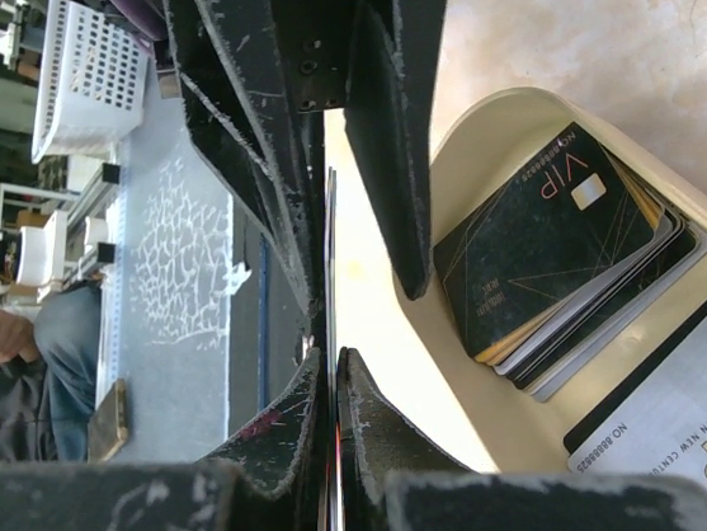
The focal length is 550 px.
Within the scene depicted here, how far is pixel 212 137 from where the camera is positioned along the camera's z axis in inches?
6.80

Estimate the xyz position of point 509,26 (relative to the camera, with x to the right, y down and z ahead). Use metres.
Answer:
(0.072, -0.109, 0.254)

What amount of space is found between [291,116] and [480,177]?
0.122 meters

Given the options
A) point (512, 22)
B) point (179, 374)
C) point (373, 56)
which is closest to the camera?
point (373, 56)

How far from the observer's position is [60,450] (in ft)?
3.155

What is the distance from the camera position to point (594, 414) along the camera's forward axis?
0.628ft

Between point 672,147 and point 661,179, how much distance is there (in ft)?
0.166

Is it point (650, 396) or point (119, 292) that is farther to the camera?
point (119, 292)

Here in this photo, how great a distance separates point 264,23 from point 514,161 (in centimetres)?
13.4

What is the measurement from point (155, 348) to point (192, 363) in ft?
0.366

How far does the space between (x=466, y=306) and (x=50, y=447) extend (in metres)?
1.064

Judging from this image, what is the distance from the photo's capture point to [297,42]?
6.42 inches

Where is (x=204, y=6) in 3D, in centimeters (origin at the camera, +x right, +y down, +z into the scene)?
(-3.2, -5.6, 12.1)

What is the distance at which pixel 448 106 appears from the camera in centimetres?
28.1

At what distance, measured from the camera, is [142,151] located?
0.718m

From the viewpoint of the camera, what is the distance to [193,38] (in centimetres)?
15.4

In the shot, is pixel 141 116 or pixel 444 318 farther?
pixel 141 116

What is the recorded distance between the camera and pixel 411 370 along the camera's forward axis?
282mm

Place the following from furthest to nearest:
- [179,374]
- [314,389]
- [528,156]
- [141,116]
[141,116] → [179,374] → [528,156] → [314,389]

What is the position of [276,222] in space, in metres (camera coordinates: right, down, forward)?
(-0.022, -0.012, 0.155)

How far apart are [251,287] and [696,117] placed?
0.315 m

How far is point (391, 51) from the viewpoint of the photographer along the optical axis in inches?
5.33

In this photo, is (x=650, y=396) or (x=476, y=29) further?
(x=476, y=29)
